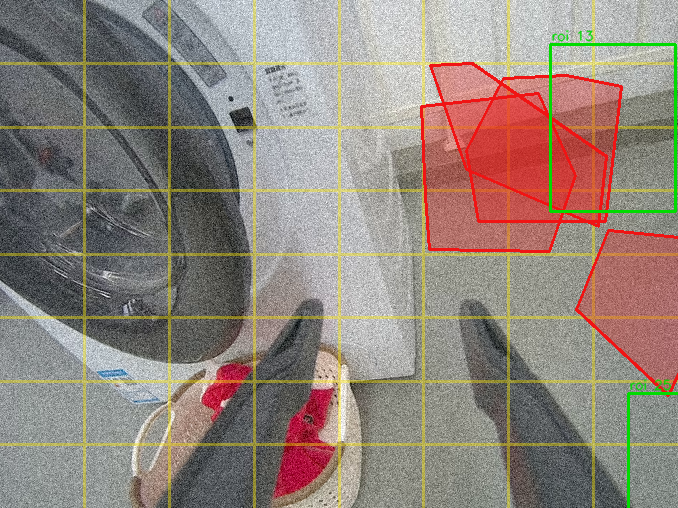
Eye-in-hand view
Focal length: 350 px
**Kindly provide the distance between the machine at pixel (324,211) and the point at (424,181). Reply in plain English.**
roughly 87.1cm

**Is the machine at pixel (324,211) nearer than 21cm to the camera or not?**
no

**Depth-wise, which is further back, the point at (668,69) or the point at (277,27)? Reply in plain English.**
That's the point at (668,69).

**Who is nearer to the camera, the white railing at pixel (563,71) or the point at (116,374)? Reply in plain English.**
The point at (116,374) is the nearer one.

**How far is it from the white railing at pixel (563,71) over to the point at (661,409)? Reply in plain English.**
Around 110.8cm.

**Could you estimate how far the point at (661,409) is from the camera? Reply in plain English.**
Looks like 40.7cm.

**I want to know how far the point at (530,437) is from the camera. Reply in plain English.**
The depth is 6.1cm.

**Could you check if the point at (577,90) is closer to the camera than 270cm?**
yes

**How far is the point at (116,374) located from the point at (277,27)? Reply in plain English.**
Close to 67.6cm.

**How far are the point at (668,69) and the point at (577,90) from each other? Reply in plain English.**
Close to 29.5cm.

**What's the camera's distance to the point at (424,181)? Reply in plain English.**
It's 120.4cm away.

